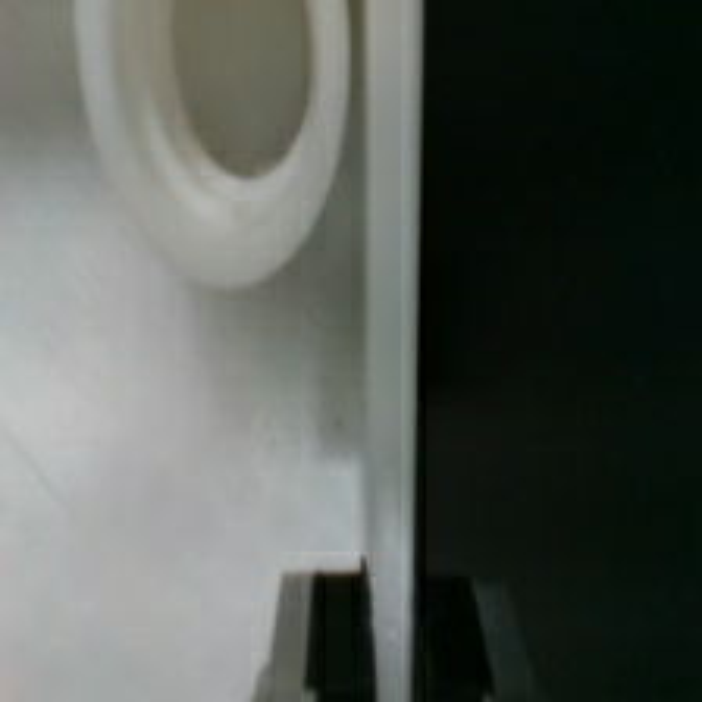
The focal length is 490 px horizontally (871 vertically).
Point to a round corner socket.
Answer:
(236, 126)

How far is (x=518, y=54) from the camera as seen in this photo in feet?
0.348
